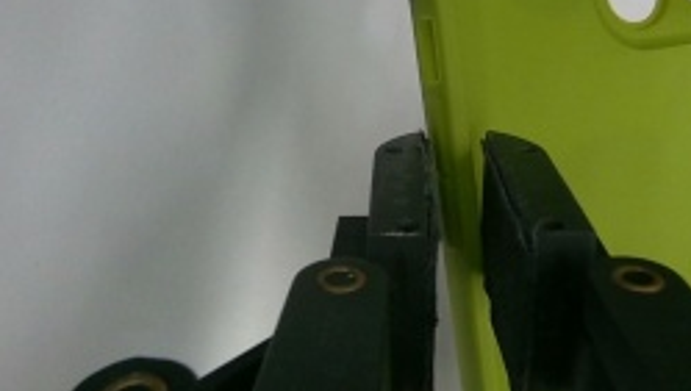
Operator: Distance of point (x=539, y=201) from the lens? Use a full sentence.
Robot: Measured from the camera, point (x=539, y=201) is 2.8 inches away.
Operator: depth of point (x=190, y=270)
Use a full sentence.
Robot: The range from the camera to point (x=190, y=270) is 6.3 inches.
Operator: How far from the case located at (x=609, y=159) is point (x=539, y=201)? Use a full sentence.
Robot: The estimated distance from the case located at (x=609, y=159) to point (x=539, y=201) is 1.5 inches.
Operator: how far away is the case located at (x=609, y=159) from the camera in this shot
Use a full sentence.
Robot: Judging by eye, the case located at (x=609, y=159) is 4.0 inches from the camera.
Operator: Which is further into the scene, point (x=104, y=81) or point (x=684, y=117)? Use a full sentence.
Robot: Of the pair point (x=104, y=81) and point (x=684, y=117), the one farther out is point (x=104, y=81).
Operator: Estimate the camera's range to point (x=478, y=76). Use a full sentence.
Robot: Point (x=478, y=76) has a depth from the camera of 3.7 inches.
